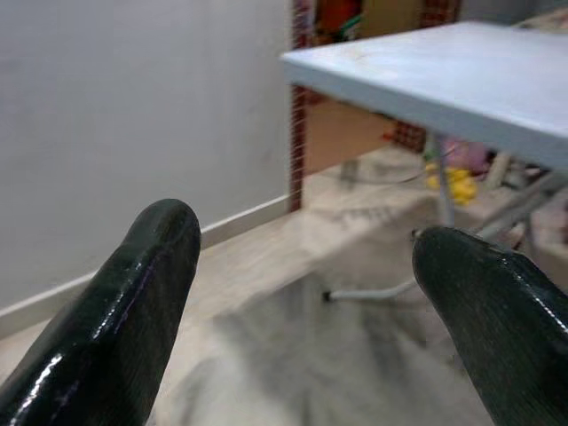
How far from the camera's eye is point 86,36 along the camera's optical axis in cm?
84.9

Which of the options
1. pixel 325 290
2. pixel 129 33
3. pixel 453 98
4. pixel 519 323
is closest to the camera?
pixel 519 323

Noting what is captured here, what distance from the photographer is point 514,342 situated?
6.7cm

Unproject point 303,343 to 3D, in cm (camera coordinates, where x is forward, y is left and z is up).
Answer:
(101.5, -4.4, -36.7)

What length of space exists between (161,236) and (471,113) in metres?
0.504

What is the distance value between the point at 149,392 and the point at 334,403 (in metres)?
0.934

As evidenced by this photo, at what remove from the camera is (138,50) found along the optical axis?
0.913 m

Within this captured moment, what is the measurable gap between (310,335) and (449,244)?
1.004 m

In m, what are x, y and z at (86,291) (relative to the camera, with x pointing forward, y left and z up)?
(0.064, 0.036, -0.014)

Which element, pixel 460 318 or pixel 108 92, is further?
pixel 108 92

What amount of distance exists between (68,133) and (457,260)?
1029 millimetres

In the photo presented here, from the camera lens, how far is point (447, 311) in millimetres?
92

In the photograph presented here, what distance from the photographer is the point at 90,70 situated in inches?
34.51

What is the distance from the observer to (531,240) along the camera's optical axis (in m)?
1.042

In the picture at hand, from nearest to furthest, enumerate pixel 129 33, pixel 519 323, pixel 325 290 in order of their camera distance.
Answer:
pixel 519 323 < pixel 129 33 < pixel 325 290

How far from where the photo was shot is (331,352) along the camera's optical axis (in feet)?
3.258

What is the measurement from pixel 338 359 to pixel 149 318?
3.269 ft

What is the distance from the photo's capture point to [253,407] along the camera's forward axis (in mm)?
878

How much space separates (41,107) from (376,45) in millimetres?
807

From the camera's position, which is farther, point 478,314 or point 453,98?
point 453,98

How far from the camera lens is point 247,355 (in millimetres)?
983

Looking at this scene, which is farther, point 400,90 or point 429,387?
point 429,387

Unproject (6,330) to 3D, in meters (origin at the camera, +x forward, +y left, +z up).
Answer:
(0.994, 0.775, -0.327)
